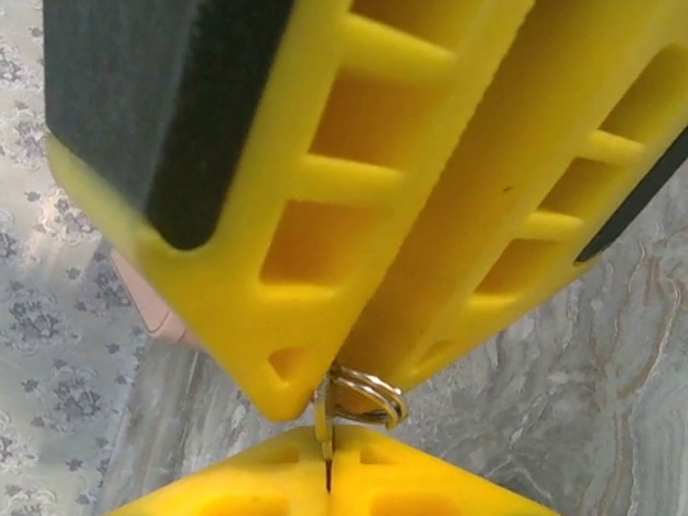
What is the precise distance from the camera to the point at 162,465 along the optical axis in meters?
0.48

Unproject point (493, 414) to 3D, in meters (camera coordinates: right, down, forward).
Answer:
(0.070, 0.073, 0.284)

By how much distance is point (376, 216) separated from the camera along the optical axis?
52mm

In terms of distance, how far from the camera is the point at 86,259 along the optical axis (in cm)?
60.9

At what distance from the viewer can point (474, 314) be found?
7.1 centimetres

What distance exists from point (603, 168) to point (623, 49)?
0.01 meters

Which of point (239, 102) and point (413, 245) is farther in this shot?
point (413, 245)

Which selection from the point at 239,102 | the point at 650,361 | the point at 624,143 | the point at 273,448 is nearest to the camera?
the point at 239,102

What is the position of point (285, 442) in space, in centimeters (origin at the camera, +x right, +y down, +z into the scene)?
(-0.8, 2.6, 8.4)

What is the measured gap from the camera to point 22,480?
0.53 m

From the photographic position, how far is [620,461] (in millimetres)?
236

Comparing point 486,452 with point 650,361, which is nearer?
point 650,361

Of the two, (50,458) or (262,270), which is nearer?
(262,270)

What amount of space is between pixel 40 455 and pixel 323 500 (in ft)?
1.87

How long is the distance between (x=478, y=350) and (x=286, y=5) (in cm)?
28.4

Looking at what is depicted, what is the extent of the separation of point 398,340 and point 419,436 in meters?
0.25

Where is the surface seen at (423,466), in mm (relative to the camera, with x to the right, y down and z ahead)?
(10, 26, 76)

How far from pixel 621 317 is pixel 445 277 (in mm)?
220

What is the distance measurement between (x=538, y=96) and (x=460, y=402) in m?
0.26

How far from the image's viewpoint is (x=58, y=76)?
0.191 ft

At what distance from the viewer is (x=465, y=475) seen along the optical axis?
75mm

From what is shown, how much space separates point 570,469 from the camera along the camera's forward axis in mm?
248

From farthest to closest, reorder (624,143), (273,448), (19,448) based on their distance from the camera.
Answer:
(19,448) > (273,448) > (624,143)
